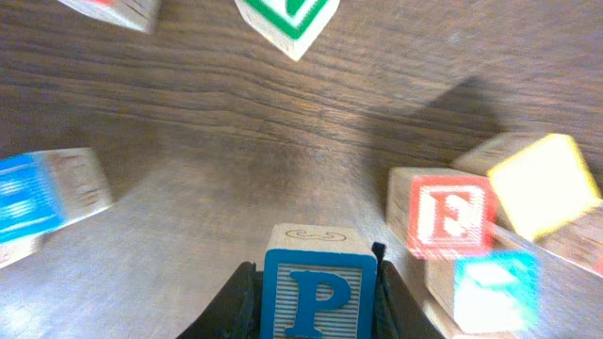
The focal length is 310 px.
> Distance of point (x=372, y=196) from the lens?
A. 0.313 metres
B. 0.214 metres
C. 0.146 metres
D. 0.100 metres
C
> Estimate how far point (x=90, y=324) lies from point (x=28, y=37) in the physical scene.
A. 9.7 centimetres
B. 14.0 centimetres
B
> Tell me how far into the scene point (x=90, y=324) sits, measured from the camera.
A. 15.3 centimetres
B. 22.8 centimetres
A
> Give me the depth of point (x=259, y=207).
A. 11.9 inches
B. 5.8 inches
B
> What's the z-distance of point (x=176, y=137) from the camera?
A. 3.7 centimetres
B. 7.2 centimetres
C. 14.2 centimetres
C
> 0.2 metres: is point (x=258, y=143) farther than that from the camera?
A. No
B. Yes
A
